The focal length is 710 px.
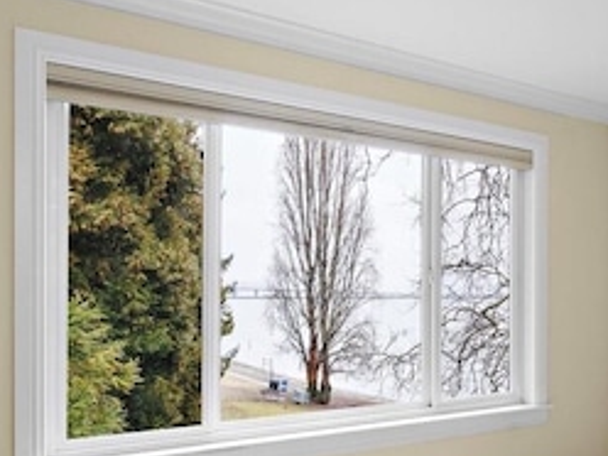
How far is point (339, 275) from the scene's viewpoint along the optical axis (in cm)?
354

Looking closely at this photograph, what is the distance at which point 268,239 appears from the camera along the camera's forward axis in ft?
11.1

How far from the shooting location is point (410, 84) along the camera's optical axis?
141 inches

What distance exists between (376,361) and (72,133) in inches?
66.1

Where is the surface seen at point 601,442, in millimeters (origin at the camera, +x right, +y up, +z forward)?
(1813, -1318, 4030)

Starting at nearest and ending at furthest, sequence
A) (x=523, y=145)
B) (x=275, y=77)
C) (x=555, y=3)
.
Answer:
(x=555, y=3)
(x=275, y=77)
(x=523, y=145)

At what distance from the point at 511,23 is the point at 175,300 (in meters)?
1.81

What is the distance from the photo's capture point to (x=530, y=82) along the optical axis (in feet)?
12.3

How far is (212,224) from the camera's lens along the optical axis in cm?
322

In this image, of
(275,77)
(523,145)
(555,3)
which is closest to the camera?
(555,3)

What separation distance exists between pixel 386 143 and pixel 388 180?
23 cm

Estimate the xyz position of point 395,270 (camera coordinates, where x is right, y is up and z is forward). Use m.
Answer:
(0.49, -0.22, 3.69)

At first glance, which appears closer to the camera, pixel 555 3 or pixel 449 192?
pixel 555 3

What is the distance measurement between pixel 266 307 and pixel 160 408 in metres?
0.61

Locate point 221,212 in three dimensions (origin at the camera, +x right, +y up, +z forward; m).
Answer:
(-0.32, 0.06, 3.26)

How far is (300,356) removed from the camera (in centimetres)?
343

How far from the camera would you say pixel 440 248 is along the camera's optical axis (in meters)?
3.77

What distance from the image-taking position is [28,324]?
2770mm

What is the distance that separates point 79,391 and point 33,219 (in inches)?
26.8

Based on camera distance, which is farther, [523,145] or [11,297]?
[523,145]

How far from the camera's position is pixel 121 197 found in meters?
3.11

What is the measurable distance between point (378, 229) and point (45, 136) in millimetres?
1525

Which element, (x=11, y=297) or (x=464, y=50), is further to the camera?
(x=464, y=50)
